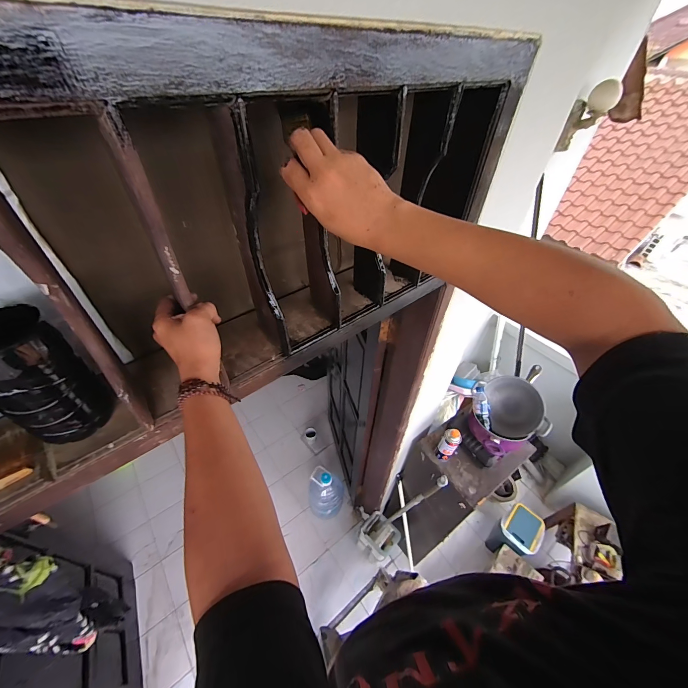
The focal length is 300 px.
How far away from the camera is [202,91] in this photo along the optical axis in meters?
0.245

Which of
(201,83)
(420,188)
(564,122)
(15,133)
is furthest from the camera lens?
(564,122)

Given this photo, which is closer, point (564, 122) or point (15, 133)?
point (15, 133)

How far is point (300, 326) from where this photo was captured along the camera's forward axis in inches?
20.72

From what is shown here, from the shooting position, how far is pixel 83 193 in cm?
34.8

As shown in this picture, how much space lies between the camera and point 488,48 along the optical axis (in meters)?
0.407

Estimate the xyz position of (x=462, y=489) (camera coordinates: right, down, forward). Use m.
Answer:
(0.487, 0.597, 1.247)

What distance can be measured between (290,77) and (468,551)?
2.644 metres

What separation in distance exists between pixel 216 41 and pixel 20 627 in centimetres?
66.0

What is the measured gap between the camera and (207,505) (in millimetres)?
273

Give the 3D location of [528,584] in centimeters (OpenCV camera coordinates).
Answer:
(16.1, 21.0, 26.5)

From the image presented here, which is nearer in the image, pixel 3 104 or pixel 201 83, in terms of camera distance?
pixel 3 104

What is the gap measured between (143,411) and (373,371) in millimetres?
866

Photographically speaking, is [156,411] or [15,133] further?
[156,411]

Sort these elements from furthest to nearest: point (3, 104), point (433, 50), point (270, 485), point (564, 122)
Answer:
point (270, 485) → point (564, 122) → point (433, 50) → point (3, 104)

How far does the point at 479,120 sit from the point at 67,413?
70.8 cm

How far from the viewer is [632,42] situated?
1380mm

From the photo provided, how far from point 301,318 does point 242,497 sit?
32.2 centimetres

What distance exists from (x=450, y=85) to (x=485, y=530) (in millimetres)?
2639

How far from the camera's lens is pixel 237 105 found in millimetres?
266

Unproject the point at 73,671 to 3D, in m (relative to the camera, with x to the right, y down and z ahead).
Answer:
(-1.094, 1.324, 1.227)

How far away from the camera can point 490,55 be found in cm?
41.5

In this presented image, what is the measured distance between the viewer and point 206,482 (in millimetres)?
282
